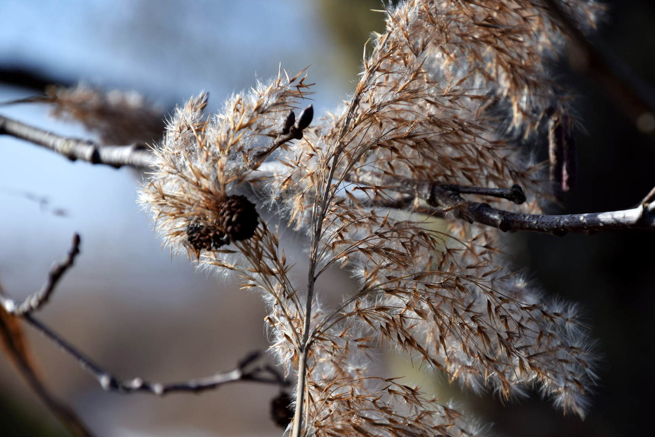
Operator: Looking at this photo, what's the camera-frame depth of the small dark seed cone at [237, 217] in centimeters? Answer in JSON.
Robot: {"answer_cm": 15.8}
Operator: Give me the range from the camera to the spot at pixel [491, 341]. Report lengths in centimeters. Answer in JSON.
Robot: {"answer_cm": 17.4}
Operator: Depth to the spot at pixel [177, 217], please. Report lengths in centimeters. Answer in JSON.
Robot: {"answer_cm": 16.8}
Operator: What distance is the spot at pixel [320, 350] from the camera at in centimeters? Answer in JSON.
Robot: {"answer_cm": 17.8}
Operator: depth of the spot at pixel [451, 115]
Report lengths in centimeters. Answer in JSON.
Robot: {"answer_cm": 19.3}
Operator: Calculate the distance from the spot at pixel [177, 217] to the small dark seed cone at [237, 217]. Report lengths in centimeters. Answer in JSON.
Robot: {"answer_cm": 2.5}
